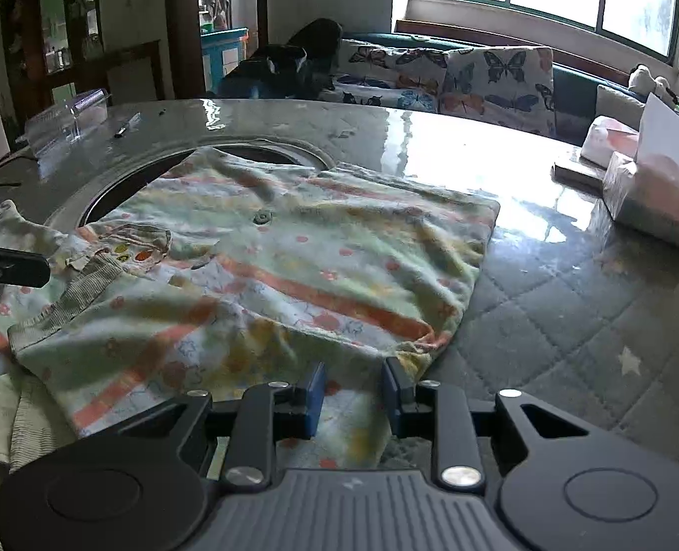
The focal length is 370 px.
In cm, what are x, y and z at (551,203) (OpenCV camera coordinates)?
(21.3, -7.4, 32.5)

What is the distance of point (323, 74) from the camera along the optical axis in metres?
1.748

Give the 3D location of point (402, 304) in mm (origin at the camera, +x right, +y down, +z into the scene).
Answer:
(36, 16, 210)

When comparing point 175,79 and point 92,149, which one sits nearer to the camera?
point 92,149

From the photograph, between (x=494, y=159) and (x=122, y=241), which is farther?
(x=494, y=159)

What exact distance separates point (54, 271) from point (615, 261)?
469mm

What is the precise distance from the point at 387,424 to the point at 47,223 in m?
0.396

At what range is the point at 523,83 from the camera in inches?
58.25

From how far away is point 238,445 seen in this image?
66mm

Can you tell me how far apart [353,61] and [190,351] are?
193.3 cm

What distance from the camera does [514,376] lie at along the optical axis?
0.575 ft

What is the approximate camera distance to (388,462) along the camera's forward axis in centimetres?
14.0

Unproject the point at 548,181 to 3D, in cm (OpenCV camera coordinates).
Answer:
(23.8, -10.8, 36.5)

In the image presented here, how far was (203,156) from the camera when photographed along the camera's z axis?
0.385 m

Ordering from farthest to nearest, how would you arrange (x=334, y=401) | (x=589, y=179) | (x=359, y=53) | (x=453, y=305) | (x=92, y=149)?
1. (x=359, y=53)
2. (x=92, y=149)
3. (x=589, y=179)
4. (x=453, y=305)
5. (x=334, y=401)

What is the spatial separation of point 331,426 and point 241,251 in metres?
0.146

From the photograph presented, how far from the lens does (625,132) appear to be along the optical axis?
0.386 metres

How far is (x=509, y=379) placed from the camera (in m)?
0.174

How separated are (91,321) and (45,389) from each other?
0.166 feet

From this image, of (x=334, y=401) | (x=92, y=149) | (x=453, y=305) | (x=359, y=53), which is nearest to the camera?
(x=334, y=401)

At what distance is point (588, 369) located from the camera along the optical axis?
0.174 m

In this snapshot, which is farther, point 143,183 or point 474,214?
point 143,183

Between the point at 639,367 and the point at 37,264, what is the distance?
386 mm
